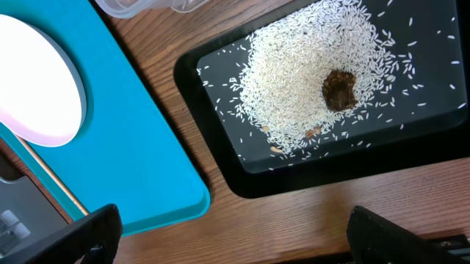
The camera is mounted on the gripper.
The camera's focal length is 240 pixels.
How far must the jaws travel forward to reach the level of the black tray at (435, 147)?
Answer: 0.145 meters
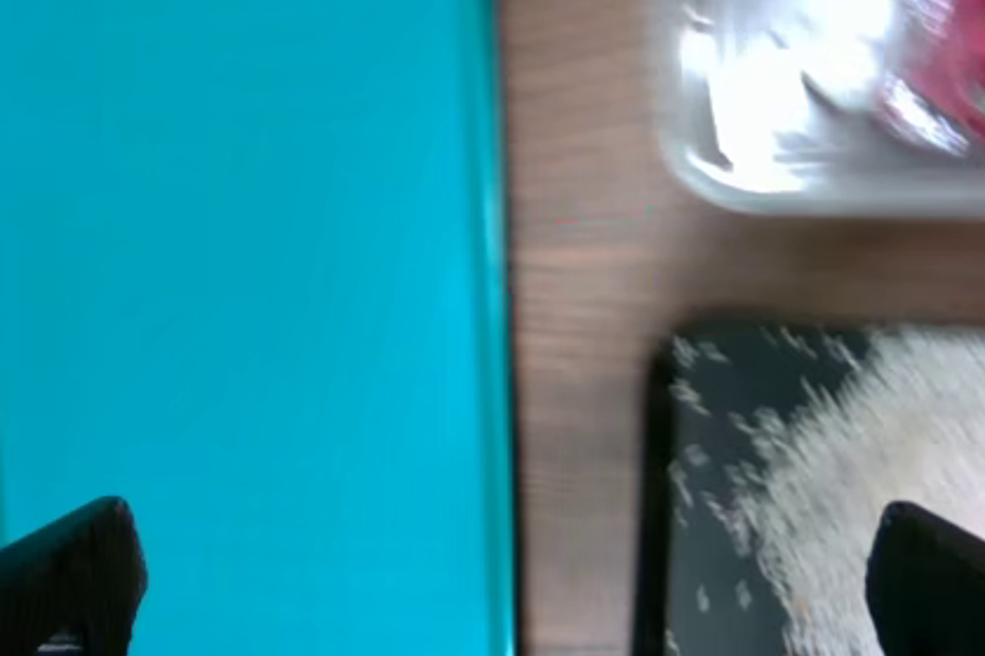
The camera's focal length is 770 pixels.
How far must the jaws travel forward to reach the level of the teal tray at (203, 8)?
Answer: 0.294 meters
